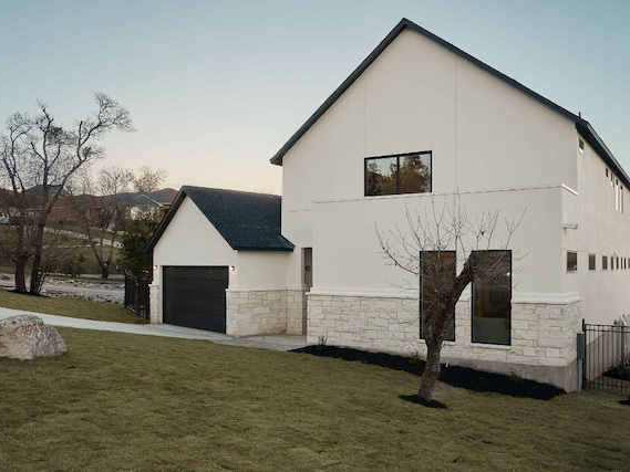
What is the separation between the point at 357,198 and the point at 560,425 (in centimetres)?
876

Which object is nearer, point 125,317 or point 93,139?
point 125,317

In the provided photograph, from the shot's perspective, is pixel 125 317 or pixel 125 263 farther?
pixel 125 263

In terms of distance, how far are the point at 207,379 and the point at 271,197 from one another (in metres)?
15.4

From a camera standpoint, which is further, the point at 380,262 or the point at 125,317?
the point at 125,317

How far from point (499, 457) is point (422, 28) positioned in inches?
518

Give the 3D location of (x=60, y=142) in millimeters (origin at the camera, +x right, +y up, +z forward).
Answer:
(-16433, 6078, 35743)

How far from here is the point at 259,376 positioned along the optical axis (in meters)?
11.5

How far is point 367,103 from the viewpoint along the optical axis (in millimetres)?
18352

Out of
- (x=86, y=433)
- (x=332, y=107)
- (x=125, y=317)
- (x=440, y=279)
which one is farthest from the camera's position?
(x=125, y=317)

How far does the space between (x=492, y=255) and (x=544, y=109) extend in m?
4.76

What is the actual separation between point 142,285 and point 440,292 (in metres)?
17.9

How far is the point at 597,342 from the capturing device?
17645mm

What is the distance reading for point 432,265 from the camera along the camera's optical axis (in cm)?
1491

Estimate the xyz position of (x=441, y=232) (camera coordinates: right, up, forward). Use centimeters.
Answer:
(349, 9, 1505)

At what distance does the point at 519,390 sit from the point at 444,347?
8.16 ft

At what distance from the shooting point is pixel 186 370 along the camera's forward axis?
1111cm

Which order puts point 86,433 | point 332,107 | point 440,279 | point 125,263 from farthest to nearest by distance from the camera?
point 125,263, point 332,107, point 440,279, point 86,433

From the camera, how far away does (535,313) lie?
13.4m

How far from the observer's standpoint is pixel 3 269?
4538cm

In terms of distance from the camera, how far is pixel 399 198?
1591 centimetres

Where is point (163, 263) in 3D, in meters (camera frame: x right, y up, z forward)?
(-6.35, -1.16, 23.08)

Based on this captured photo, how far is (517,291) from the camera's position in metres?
13.7
